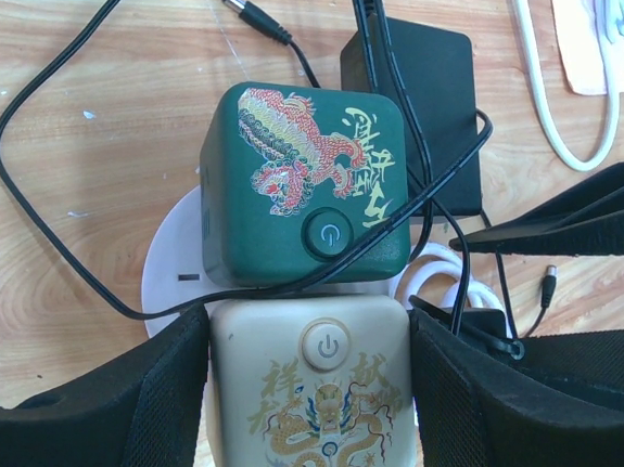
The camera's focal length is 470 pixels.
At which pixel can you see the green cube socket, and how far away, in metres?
(303, 186), 0.128 metres
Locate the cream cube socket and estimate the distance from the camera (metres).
(312, 403), 0.122 metres
